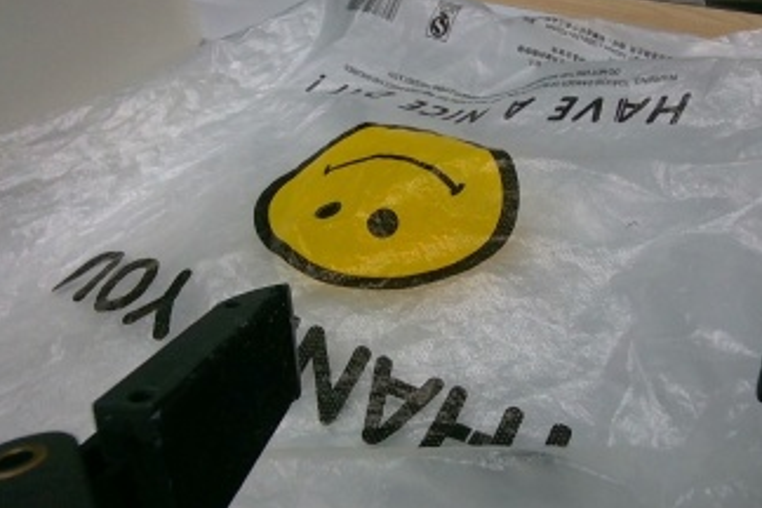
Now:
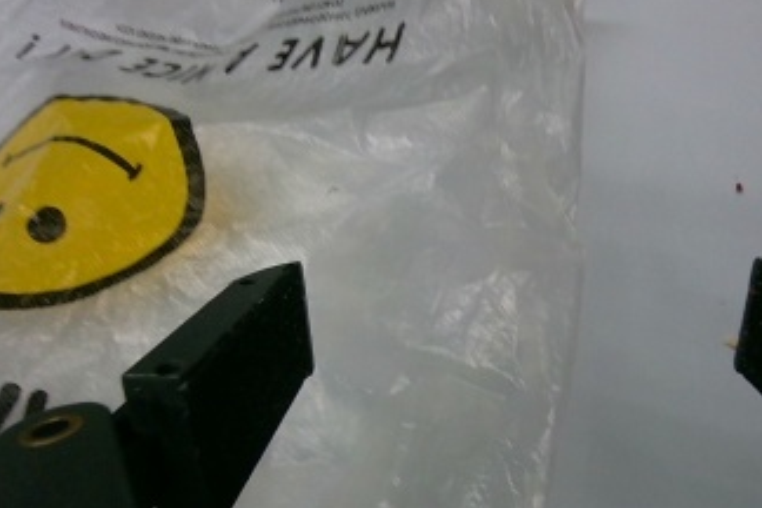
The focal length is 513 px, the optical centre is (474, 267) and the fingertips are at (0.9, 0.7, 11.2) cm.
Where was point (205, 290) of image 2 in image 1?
[516, 293]
